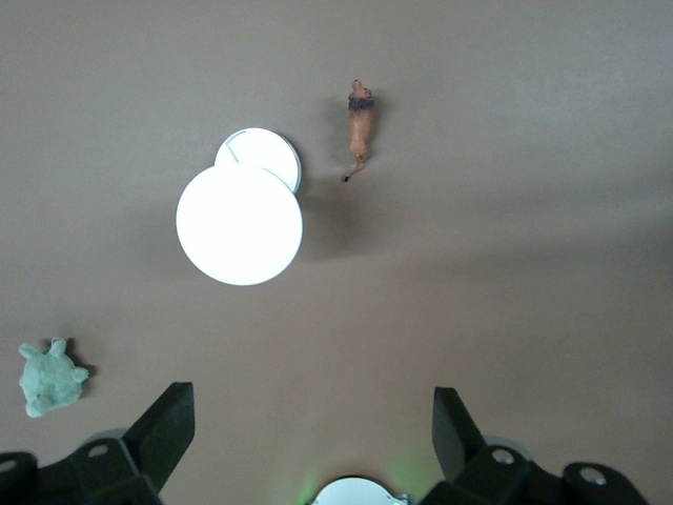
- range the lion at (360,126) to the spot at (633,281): 47.3 centimetres
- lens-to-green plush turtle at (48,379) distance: 63.9 centimetres
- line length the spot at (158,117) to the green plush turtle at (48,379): 44.5 centimetres
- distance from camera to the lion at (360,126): 52.8 centimetres
